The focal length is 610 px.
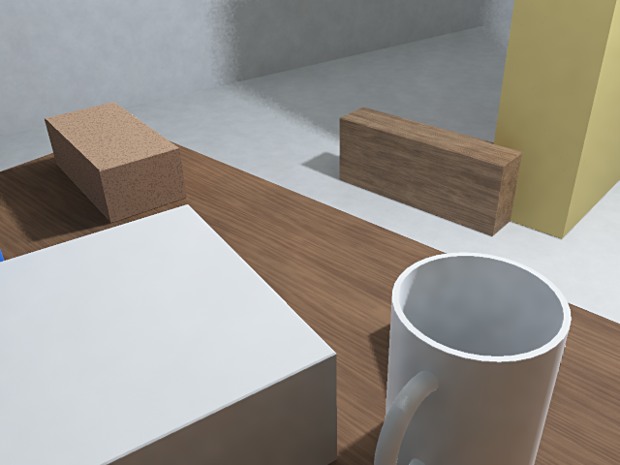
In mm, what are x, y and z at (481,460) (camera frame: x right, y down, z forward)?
(81, 107, 289)

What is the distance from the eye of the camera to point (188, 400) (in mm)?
277

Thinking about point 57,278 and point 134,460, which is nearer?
point 134,460

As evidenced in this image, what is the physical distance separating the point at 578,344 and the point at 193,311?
0.262m

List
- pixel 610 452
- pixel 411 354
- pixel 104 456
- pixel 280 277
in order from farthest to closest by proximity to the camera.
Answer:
pixel 280 277 → pixel 610 452 → pixel 411 354 → pixel 104 456

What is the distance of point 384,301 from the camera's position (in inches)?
18.17

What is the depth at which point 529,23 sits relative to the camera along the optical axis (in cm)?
172.3

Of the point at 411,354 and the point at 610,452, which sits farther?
the point at 610,452

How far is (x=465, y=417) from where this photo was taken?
0.275 metres

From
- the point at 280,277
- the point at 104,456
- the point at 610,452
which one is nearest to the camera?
the point at 104,456

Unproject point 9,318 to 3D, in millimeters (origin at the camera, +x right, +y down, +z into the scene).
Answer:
(-161, 46, 329)

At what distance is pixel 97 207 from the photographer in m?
0.593

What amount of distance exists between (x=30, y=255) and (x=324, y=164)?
2.096m

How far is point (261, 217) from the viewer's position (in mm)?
572

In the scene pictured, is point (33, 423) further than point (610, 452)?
No

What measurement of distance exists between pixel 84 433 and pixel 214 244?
0.150m

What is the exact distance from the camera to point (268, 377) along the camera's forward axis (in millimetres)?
287

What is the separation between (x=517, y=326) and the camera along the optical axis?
1.075 feet

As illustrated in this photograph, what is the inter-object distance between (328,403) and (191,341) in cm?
7.7

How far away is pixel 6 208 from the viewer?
1.964 ft

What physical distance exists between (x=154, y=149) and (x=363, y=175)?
1.689 m

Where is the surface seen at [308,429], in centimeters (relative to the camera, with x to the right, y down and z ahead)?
(-0.1, 10.1, 31.6)

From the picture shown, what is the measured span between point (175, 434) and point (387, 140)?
1891 millimetres
